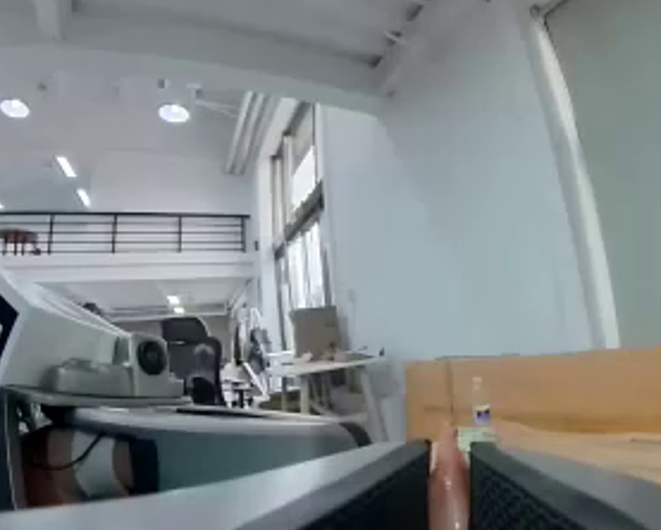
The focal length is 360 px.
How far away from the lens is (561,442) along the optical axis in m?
0.918

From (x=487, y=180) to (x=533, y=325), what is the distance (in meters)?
0.708

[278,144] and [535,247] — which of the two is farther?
[278,144]

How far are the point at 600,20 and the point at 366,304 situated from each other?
90.76 inches

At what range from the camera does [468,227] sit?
5.443 ft

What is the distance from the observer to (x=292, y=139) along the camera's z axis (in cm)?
641.0

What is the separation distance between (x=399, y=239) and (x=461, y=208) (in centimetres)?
62.6

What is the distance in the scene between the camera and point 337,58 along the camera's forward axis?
2332 millimetres

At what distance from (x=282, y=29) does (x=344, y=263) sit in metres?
1.818

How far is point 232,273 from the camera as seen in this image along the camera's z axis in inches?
296.55

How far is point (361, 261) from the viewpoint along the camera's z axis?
281.1 centimetres

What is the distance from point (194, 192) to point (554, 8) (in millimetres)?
7298

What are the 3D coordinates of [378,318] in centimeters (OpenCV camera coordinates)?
(32.5, 38.0, 255.2)

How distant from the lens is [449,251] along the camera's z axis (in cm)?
180.4

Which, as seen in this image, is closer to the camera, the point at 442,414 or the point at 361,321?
the point at 442,414

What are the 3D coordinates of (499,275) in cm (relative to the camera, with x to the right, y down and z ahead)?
(73.0, 4.6, 145.8)

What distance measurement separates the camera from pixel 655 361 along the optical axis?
754mm

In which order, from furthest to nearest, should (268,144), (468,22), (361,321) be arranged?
1. (268,144)
2. (361,321)
3. (468,22)

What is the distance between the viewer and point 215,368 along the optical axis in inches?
102.12

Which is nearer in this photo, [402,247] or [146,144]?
[402,247]

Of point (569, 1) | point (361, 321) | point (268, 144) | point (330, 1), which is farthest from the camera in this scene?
point (268, 144)

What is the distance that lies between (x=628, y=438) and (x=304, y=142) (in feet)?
18.711

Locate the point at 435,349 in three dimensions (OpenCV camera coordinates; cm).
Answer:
(56.0, 47.3, 190.8)
